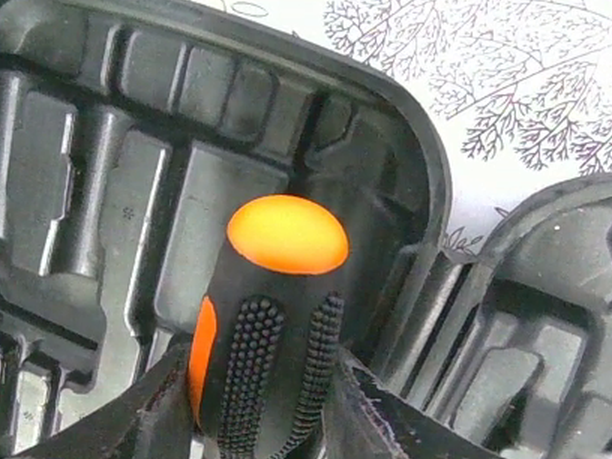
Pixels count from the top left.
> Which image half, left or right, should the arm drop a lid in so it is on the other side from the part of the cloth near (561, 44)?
Left
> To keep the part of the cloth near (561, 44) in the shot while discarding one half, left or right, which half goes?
Left
